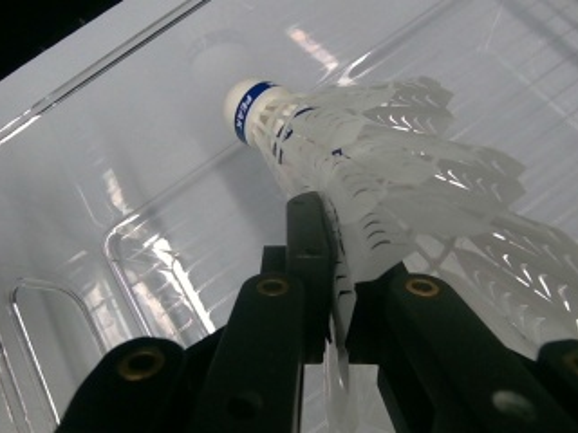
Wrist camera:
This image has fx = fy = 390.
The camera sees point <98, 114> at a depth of 21.4cm.
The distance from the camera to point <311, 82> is 19.4cm.
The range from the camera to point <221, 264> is 17.5cm.
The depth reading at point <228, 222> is 18.0cm.
